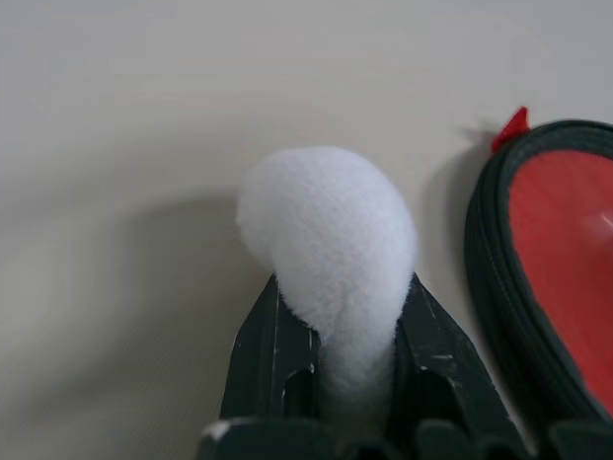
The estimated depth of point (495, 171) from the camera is 13.2cm.
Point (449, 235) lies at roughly 12.9cm from the camera.
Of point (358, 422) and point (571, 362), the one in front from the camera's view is point (358, 422).
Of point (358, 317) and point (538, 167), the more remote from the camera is point (538, 167).
